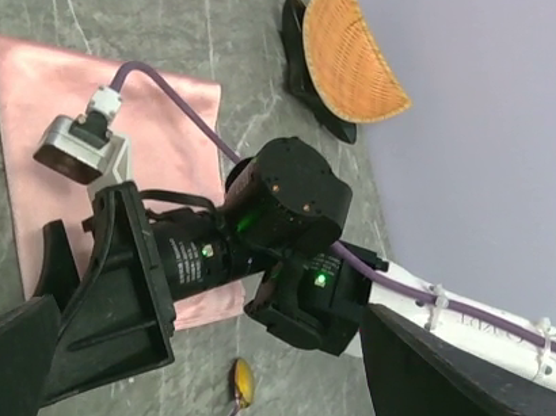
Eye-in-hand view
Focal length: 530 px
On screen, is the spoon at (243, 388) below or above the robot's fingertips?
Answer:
below
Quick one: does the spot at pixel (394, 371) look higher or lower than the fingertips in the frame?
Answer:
lower
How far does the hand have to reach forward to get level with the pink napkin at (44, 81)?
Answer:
28.9 centimeters
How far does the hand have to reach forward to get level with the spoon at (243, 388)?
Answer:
15.0 centimeters
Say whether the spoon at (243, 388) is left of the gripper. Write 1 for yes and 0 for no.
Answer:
0
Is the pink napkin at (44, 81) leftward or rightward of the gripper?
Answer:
left
